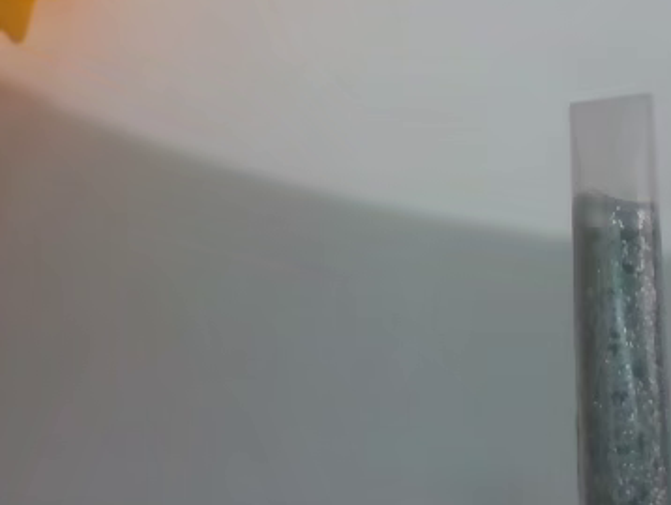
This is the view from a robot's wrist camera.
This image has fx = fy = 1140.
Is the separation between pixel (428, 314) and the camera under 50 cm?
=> yes
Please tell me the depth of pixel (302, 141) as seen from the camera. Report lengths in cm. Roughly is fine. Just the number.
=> 29
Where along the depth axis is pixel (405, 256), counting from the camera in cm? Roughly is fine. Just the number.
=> 28
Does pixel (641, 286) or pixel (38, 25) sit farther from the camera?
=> pixel (38, 25)
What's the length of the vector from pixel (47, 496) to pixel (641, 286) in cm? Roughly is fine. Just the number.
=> 15
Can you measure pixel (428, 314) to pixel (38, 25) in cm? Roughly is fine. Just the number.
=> 13
